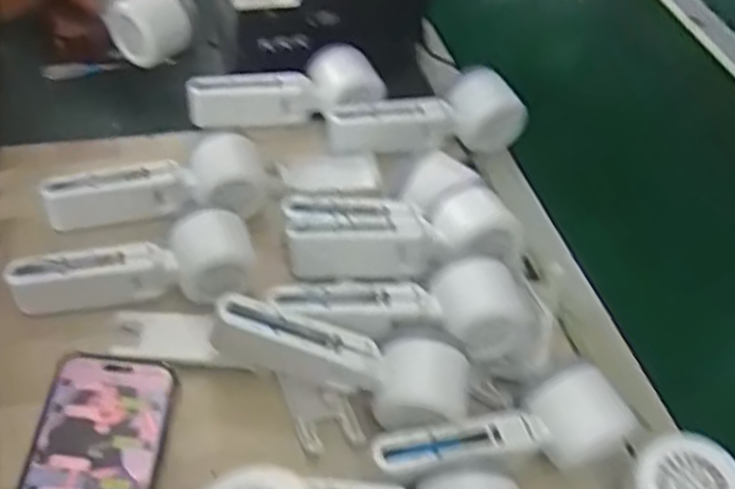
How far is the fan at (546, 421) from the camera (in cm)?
44.6
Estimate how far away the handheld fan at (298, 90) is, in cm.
64.5
